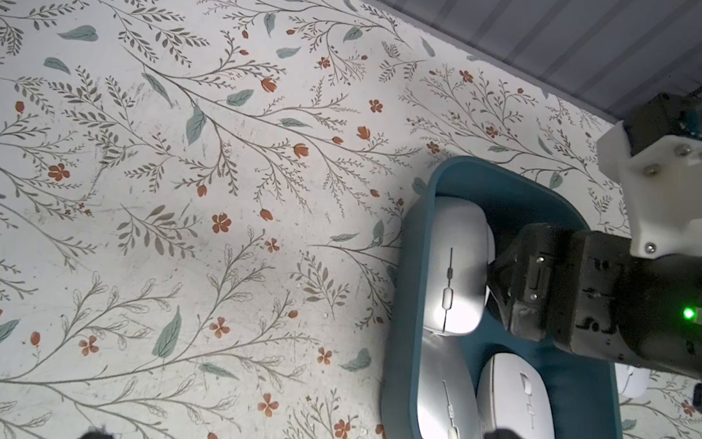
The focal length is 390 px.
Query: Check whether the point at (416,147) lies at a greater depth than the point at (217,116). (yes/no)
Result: Yes.
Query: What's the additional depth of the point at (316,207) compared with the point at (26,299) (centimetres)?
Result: 11.7 centimetres.
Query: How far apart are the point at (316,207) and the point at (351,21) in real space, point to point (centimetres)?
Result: 23.7 centimetres.
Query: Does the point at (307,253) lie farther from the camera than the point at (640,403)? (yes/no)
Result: No.
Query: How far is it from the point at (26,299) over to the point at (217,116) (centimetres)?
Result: 20.2 centimetres.
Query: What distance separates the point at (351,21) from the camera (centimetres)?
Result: 45.9 centimetres.
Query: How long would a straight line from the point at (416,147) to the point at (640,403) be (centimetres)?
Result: 30.8 centimetres.
